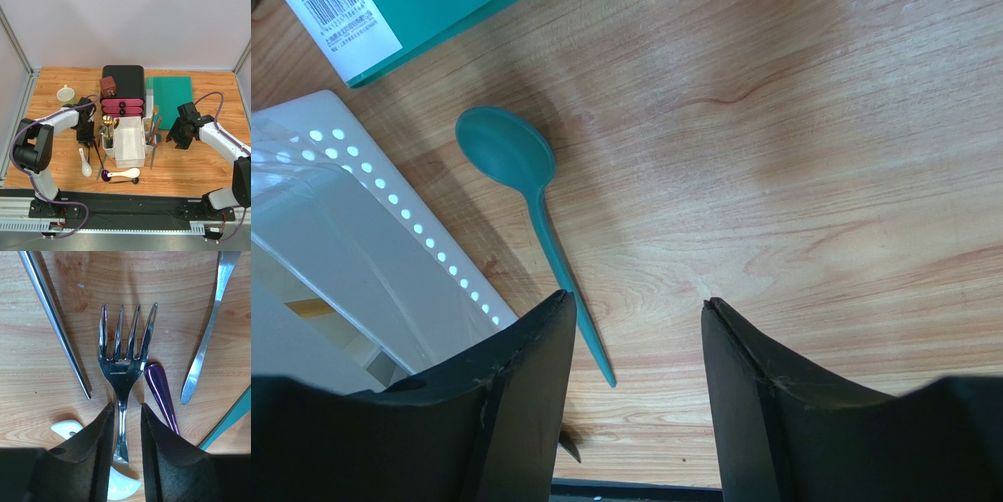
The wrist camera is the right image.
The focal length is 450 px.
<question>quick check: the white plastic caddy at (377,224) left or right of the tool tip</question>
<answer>left</answer>
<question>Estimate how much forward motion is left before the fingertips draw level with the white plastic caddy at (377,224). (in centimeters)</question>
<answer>3.6</answer>
